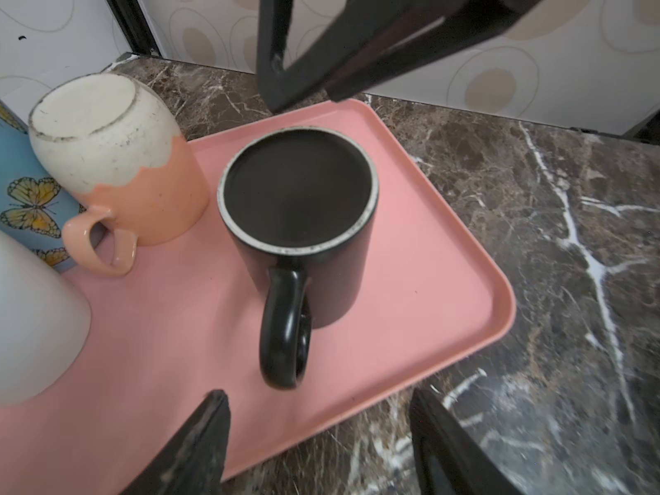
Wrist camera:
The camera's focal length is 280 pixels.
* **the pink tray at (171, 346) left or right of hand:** Left
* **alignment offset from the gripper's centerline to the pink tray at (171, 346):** Left 10.3 centimetres, then down 5.7 centimetres
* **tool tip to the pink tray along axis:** 8.5 centimetres
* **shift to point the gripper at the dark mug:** Left 1.0 centimetres, then up 4.8 centimetres
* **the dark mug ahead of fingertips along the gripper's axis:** 7.4 centimetres
